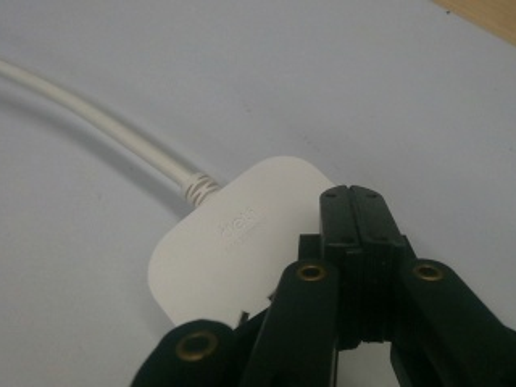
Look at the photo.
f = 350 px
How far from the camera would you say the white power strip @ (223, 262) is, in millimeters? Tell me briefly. Measured from the camera, the white power strip @ (223, 262) is 109 millimeters away.
